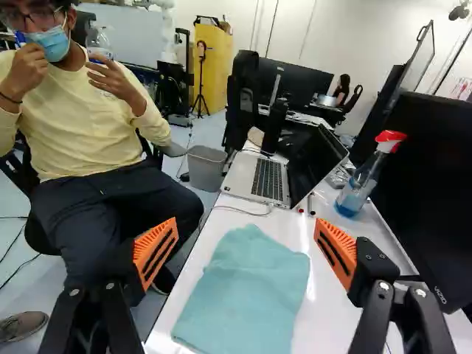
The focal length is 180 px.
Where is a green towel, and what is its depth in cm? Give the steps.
Location: (243, 294)
Opposite edges: (201, 276), (294, 324)
Apparent size = √((294 - 201)² + (324 - 276)²) = 105 px
Physical size ≈ 16.8 cm
Depth = focal length × physical size / apparent size = 180 × 16.8 / 105 = 28.8 cm
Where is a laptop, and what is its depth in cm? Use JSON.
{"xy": [267, 179], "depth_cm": 63.8}
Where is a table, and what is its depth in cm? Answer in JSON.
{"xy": [329, 310], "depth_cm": 31.6}
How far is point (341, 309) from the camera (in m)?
0.32
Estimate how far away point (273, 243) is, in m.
0.40
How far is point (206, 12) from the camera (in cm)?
368.0
